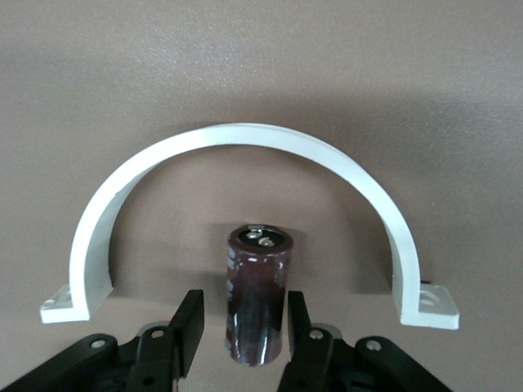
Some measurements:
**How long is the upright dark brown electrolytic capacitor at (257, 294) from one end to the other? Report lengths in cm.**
I'd put the upright dark brown electrolytic capacitor at (257, 294) at 6.6 cm.

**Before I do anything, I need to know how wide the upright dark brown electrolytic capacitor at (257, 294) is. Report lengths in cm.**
Somewhere near 2.6 cm.

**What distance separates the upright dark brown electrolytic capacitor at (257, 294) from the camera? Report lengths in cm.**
About 13.8 cm.

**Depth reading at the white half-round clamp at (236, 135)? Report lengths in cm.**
The camera is 12.4 cm from the white half-round clamp at (236, 135).

